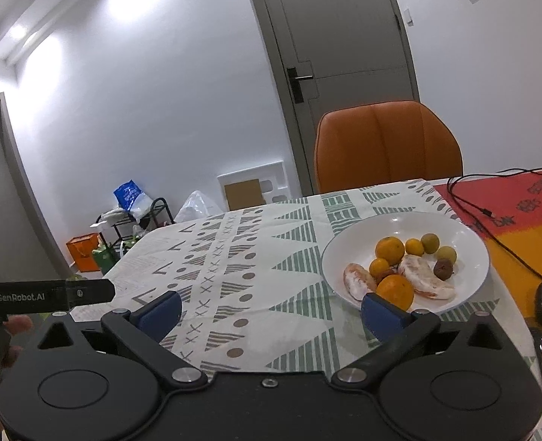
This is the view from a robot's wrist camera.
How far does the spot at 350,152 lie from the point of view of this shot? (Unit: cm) Roughly 78.9cm
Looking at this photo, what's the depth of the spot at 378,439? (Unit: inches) Roughly 1.4in
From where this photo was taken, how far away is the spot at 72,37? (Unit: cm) Roughly 147.8cm
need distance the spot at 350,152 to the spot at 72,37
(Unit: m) Roughly 2.360m
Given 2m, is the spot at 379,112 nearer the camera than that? Yes
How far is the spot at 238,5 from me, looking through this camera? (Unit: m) Roughly 1.380m
